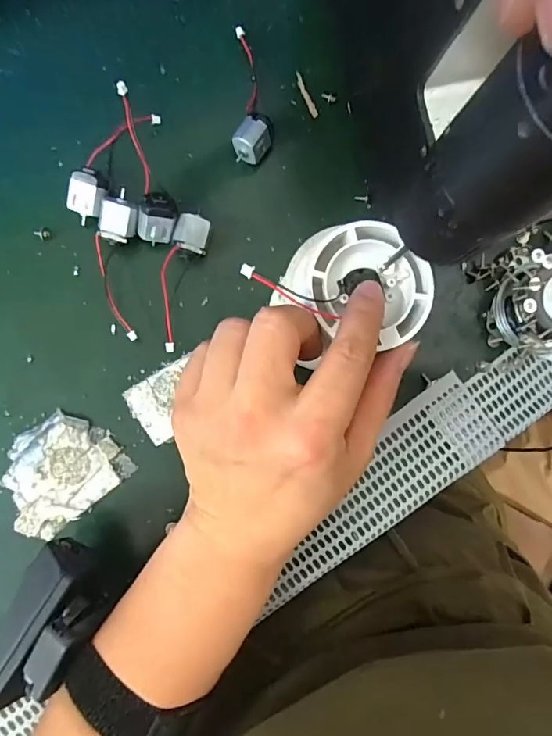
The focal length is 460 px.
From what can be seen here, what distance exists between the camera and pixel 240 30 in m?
0.267

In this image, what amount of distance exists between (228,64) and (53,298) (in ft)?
0.555

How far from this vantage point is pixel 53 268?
10.13 inches

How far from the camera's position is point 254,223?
10.75 inches

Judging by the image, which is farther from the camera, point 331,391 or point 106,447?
point 106,447

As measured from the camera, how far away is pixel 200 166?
0.887ft

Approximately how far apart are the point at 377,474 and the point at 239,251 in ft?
0.506

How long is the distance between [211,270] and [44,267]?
3.62 inches

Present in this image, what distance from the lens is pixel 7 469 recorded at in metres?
0.252

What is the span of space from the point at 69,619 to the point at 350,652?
6.40 inches

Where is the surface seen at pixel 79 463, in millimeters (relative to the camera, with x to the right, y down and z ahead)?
(-107, 52, 253)

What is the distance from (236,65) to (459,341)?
0.688 ft

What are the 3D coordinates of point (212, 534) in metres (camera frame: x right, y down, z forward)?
(-0.027, 0.071, 0.197)

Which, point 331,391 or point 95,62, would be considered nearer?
point 331,391

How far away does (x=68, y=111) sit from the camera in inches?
10.18

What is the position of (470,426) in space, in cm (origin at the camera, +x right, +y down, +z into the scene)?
(11.6, 3.5, 27.7)

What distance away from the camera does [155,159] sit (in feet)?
0.866

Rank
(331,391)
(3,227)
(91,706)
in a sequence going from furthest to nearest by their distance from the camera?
(3,227)
(91,706)
(331,391)

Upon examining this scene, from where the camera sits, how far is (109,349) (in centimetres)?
26.0

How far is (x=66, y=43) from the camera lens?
25.7 cm

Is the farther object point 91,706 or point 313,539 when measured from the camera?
point 313,539

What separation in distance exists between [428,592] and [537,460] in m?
0.659

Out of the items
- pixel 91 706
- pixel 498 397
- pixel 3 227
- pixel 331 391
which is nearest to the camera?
pixel 331 391
